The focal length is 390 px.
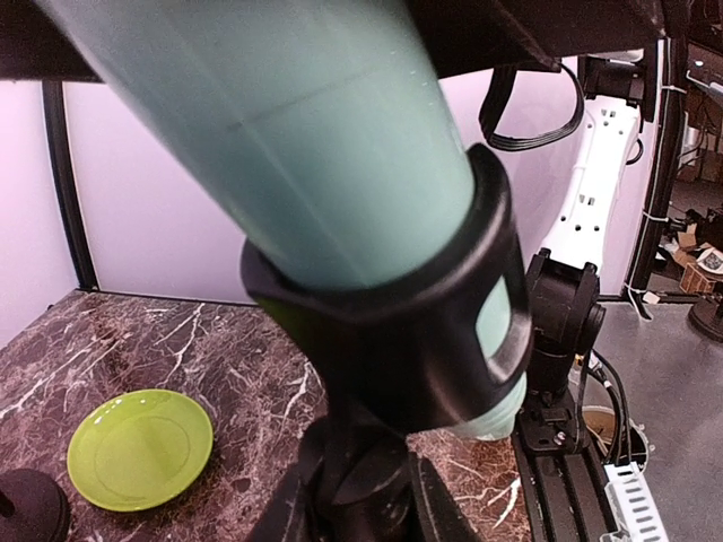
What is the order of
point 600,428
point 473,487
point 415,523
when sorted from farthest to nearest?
point 600,428, point 473,487, point 415,523

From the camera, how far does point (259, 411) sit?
0.370 m

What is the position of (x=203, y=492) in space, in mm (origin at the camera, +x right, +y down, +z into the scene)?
(-125, 187, 276)

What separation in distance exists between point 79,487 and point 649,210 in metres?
0.797

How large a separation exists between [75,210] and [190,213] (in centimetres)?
26.2

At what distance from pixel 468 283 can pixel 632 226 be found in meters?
0.641

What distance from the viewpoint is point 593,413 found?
33.9cm

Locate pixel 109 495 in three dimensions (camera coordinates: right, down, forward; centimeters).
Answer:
(-20.9, 19.2, 25.0)

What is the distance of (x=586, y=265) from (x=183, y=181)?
0.563 metres

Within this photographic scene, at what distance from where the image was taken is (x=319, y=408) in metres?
0.376

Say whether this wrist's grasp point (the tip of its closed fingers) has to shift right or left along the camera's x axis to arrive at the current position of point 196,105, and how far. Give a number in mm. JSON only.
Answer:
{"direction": "left", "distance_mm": 16}

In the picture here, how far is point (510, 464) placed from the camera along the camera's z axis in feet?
0.985

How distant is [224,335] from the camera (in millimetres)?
487

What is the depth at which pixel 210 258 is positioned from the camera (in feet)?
2.028

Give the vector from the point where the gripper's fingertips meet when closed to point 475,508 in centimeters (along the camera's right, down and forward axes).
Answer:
(9.8, 13.8, 17.1)

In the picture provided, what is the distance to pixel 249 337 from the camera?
1.598ft

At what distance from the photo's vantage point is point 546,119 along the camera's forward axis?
0.469 m

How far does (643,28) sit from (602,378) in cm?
43.4

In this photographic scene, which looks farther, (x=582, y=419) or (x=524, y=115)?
(x=524, y=115)

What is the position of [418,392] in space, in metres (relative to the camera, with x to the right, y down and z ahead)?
(0.011, 0.019, 0.060)

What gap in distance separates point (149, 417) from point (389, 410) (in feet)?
1.200

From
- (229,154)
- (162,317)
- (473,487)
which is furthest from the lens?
(162,317)

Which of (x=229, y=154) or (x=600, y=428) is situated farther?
(x=600, y=428)

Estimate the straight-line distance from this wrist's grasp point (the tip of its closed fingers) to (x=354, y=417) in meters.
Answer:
0.031

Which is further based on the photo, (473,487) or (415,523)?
(473,487)

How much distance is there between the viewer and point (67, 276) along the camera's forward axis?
2.010 ft

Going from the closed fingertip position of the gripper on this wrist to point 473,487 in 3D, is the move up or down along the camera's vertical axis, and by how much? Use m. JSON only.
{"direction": "down", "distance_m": 0.128}
